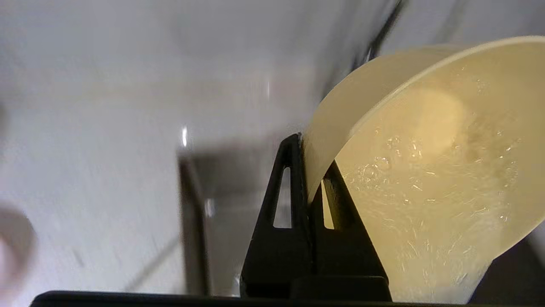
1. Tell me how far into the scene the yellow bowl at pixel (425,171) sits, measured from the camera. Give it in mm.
164 millimeters
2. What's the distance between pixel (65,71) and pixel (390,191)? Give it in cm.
45 centimeters
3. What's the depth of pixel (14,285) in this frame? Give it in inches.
11 inches
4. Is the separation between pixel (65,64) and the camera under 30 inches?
Yes
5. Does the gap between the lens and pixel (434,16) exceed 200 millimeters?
Yes
